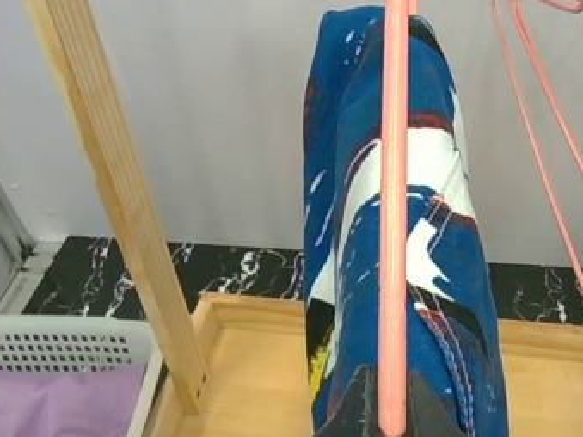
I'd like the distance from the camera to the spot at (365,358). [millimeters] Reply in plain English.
Approximately 167mm.

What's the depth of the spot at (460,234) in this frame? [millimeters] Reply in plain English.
It's about 199mm away.

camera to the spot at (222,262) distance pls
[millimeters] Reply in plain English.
943mm or so.

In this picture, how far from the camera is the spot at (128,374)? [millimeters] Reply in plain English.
Its depth is about 681mm.

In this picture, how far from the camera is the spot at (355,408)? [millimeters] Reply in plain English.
Somewhere near 111mm.

